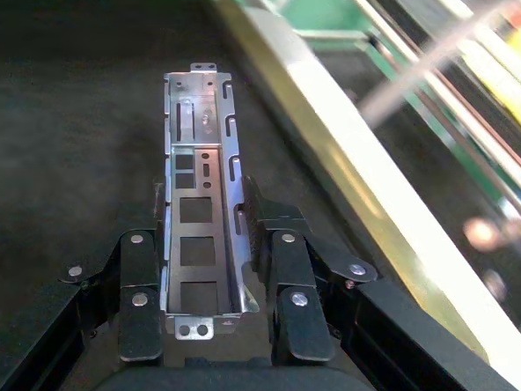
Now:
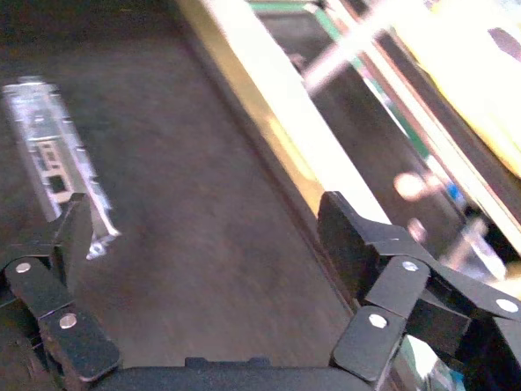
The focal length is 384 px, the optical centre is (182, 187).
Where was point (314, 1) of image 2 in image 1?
[365, 38]
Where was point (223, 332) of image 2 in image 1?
out of view
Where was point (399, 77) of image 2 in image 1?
[471, 110]
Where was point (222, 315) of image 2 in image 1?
hidden
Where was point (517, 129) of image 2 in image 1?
out of view
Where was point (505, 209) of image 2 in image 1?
out of view
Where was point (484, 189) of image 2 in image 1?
out of view
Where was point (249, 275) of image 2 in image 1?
hidden
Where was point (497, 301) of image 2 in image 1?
on the gripper
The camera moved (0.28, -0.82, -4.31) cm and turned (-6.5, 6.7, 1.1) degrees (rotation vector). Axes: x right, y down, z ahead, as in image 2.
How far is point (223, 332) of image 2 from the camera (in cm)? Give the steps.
Match in image 1: out of view, so can't triangulate
Depth ≈ 30.2 cm
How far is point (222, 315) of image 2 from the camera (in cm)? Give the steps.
Match in image 1: hidden, so can't triangulate
Depth ≈ 30.6 cm
